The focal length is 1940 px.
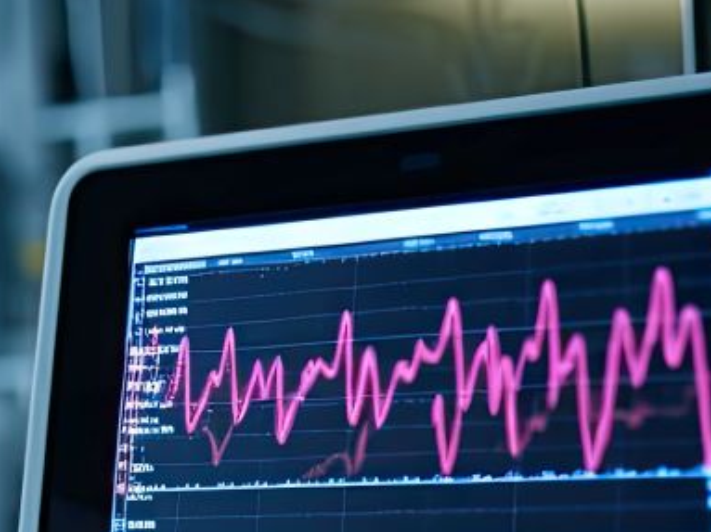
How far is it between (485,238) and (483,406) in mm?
76

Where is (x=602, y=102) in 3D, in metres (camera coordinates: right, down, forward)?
(0.11, -0.07, 0.86)

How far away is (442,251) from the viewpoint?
881 millimetres

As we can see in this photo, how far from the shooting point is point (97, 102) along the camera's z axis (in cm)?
425

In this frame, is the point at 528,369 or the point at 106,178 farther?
the point at 106,178

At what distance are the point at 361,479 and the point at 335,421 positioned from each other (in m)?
0.03

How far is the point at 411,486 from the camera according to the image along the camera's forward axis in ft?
2.82

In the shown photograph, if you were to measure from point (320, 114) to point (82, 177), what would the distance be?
3963 millimetres

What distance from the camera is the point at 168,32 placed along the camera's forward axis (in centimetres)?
449

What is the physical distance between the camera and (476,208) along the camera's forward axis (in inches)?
34.5

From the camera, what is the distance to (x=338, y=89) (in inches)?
193

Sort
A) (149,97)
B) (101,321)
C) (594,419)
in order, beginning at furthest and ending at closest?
(149,97), (101,321), (594,419)

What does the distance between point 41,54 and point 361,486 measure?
11.8 ft

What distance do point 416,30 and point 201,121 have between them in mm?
580

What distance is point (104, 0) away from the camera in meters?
4.56

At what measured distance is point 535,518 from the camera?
0.83 meters

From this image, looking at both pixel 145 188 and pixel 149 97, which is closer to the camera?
pixel 145 188

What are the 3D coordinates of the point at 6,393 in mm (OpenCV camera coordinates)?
(-712, 262, 3926)

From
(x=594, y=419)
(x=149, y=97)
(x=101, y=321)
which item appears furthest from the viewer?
(x=149, y=97)

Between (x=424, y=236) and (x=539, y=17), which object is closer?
(x=424, y=236)

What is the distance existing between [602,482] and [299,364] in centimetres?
16

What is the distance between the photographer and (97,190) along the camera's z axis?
1.00 meters

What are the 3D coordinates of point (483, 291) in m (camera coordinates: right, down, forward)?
(0.06, 0.01, 0.86)
